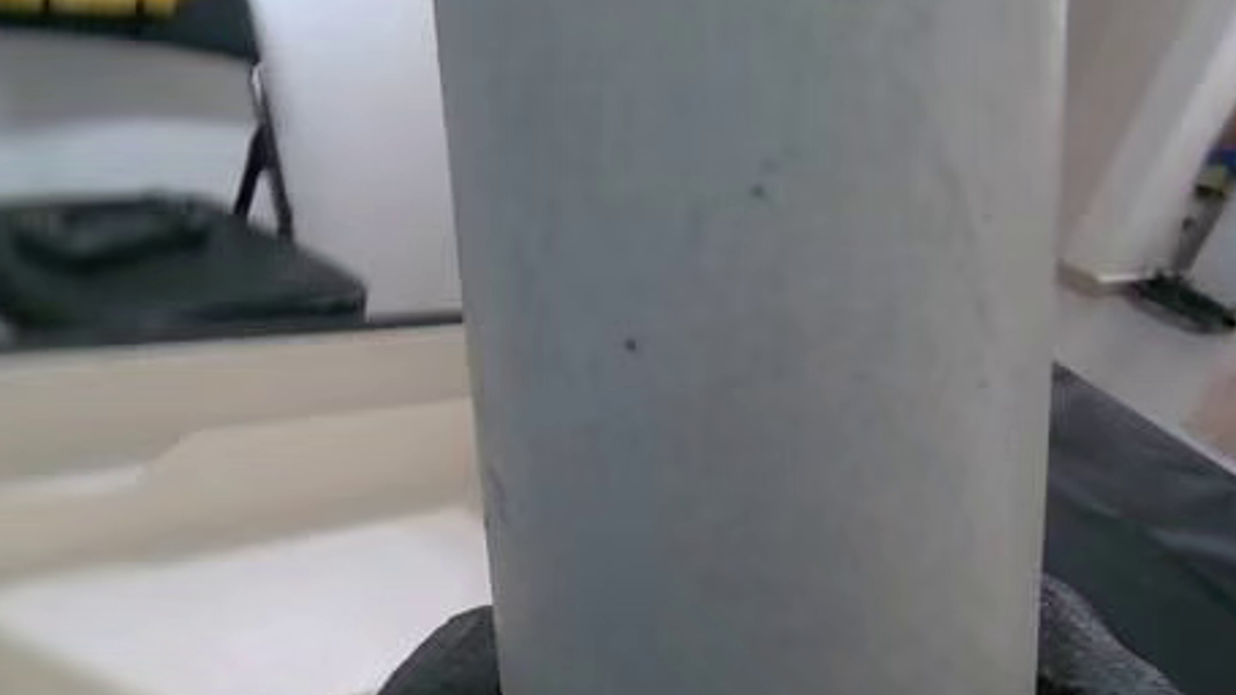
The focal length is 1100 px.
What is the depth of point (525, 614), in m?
0.068
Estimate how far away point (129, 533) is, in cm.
31.2
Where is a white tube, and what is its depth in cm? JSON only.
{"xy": [756, 96], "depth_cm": 5.6}
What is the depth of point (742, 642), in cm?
6.1
